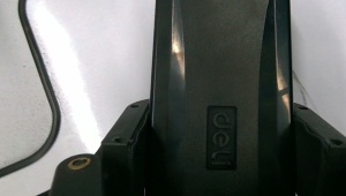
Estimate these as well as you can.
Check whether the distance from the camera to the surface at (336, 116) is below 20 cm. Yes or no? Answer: Yes
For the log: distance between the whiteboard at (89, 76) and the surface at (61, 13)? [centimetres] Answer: About 3.5 cm
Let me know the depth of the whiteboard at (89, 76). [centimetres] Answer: About 11.9 cm
